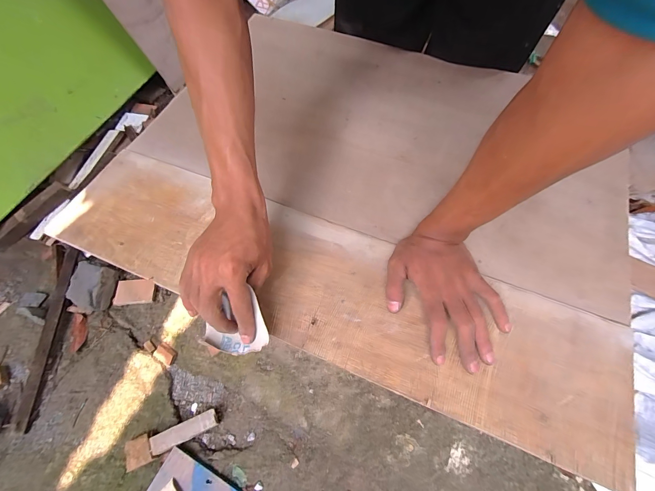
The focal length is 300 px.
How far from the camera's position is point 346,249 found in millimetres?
407

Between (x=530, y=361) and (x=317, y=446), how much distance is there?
63.0cm

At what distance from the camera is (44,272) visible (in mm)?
1009

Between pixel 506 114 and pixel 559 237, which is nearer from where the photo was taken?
pixel 506 114

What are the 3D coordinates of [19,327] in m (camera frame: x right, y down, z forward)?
(-0.943, 0.252, 0.931)

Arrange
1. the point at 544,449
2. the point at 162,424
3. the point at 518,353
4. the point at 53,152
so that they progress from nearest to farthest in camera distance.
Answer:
the point at 544,449
the point at 518,353
the point at 162,424
the point at 53,152

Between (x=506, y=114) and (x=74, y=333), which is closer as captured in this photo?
(x=506, y=114)

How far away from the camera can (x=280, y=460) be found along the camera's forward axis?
76.6cm

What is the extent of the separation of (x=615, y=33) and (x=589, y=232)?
34.0cm

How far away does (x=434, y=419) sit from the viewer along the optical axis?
784 millimetres

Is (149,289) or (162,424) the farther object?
(149,289)

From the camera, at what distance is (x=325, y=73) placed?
0.58 meters

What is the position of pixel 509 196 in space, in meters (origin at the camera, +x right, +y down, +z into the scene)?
(0.157, -0.043, 0.262)

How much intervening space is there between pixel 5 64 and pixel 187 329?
108.2cm

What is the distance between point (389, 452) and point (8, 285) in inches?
49.93

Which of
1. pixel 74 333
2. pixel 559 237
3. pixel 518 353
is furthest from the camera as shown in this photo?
pixel 74 333

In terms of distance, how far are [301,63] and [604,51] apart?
52.7 centimetres

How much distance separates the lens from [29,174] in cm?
104.2

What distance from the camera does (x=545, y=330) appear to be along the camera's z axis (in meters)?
0.35

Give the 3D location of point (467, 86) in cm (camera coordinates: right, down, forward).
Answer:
(26.1, -29.7, 56.7)

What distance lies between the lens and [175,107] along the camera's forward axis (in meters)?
0.55

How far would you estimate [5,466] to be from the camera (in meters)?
0.77

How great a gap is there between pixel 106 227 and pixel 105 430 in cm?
70.2
